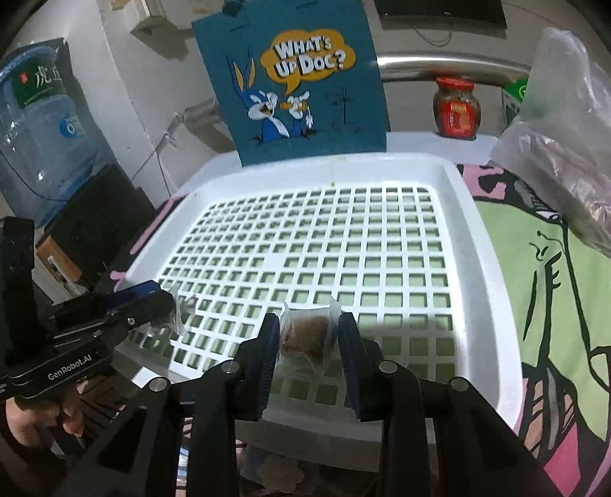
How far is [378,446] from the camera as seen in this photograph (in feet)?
0.228

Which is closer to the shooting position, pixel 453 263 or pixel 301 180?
pixel 453 263

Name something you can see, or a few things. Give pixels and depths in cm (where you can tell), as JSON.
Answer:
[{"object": "green-and-pink cloth", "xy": [551, 293]}, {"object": "white perforated tray", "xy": [475, 245], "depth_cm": 12.7}, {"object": "clear-wrapped tan snack", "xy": [307, 336]}, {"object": "red-lidded jar", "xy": [457, 108], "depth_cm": 28.1}, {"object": "clear plastic bag", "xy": [567, 150]}, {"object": "water bottle", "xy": [39, 126]}]

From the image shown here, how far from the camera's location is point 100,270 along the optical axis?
14.32 inches

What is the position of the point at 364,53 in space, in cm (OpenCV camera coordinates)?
(8.0, -26.9, 24.9)

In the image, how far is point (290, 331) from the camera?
0.395 ft

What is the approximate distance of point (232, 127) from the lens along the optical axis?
382mm

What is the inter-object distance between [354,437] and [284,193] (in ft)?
0.807

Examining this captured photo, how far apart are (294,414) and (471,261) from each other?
14.0 centimetres

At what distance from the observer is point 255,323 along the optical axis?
160 millimetres

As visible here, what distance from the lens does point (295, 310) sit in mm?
133

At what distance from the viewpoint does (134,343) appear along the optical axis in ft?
0.564

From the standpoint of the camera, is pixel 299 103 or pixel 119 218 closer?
pixel 299 103

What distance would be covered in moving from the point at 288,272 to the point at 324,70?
11.80 inches

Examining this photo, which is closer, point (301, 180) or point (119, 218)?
point (301, 180)

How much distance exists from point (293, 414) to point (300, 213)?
17.9 cm

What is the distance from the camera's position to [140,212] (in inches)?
19.11

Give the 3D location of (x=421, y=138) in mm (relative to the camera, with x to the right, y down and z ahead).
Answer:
(192, -185, 346)
